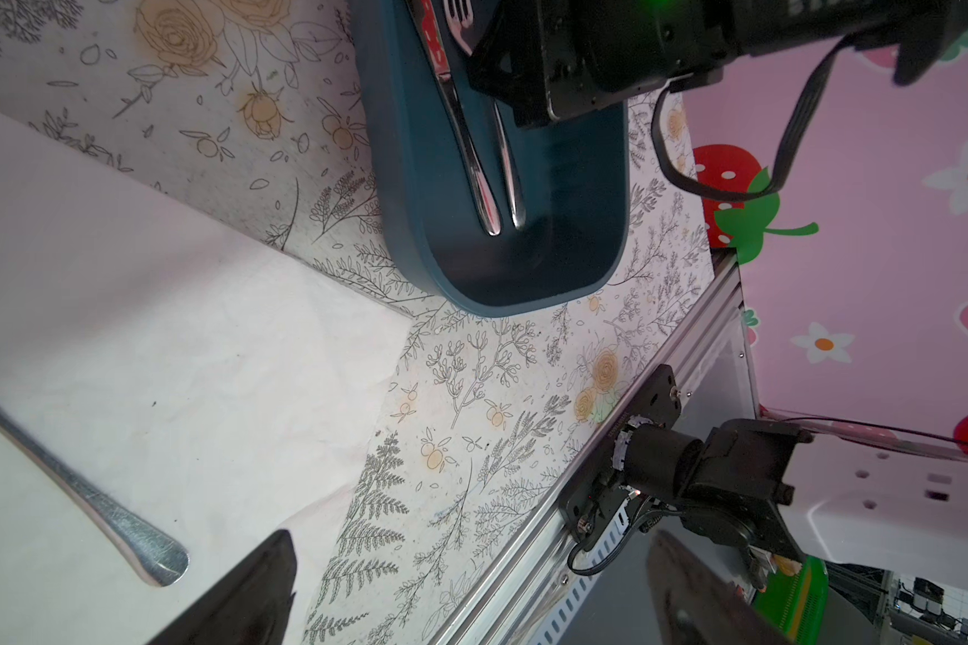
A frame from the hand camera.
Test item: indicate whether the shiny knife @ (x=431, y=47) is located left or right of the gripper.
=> left
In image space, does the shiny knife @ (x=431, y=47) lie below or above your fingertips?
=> above
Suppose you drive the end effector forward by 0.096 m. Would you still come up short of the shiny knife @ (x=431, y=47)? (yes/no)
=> yes
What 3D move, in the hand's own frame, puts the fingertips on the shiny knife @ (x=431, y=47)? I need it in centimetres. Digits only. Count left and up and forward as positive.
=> [2.2, 13.2, 21.1]
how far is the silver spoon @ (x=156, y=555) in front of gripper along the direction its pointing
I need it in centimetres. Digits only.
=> 5.3
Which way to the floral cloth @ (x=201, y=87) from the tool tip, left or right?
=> left
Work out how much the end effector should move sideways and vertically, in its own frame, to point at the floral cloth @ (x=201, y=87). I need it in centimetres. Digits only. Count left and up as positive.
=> [11.9, 10.6]
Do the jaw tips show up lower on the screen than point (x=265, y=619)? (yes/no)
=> no
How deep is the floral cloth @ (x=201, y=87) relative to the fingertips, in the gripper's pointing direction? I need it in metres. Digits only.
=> 0.137
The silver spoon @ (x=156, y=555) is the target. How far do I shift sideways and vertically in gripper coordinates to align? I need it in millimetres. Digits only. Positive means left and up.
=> [145, -74]
